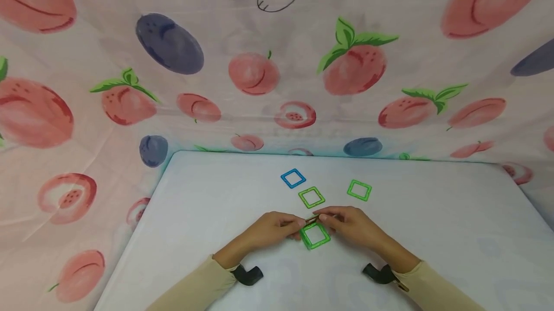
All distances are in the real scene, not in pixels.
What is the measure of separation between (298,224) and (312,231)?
78 mm

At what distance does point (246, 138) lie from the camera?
0.577m

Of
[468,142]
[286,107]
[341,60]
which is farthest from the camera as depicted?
[468,142]

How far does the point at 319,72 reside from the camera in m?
0.374

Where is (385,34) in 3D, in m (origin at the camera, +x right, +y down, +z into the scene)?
(0.165, -0.204, 0.311)

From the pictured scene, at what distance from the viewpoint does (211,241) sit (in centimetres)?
48.6

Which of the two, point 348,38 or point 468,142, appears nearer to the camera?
point 348,38

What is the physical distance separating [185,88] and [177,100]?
0.178 feet

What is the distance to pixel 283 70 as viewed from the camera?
1.226 ft

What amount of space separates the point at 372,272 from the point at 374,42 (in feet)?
1.529

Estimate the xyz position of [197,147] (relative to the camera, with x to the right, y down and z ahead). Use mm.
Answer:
(-244, -30, 650)

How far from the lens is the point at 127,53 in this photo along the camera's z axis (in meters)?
0.371

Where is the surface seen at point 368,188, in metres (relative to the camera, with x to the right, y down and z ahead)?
(0.253, 0.097, 0.568)

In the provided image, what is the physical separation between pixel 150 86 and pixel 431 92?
0.560m

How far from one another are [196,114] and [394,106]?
44.3 centimetres

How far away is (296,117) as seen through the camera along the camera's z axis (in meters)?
0.482

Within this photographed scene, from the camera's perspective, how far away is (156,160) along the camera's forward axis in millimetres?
590

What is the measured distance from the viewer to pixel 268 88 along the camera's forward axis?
1.349 ft

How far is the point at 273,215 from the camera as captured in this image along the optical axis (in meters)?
0.455

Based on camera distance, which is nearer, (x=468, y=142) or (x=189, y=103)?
(x=189, y=103)

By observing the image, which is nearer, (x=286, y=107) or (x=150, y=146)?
(x=286, y=107)

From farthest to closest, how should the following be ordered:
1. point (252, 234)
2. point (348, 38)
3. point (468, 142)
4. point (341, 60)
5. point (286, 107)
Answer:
point (468, 142), point (286, 107), point (252, 234), point (341, 60), point (348, 38)

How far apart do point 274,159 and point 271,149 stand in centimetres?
5.7
